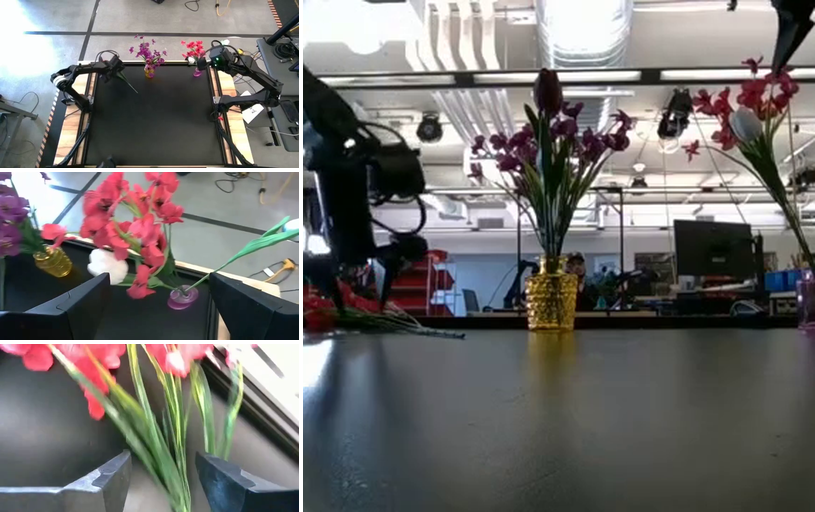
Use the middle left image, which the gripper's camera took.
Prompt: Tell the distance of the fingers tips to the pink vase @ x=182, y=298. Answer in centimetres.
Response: From the fingertips, the distance to the pink vase @ x=182, y=298 comes to 29.3 cm.

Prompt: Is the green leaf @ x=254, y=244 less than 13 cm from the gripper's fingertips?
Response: No.

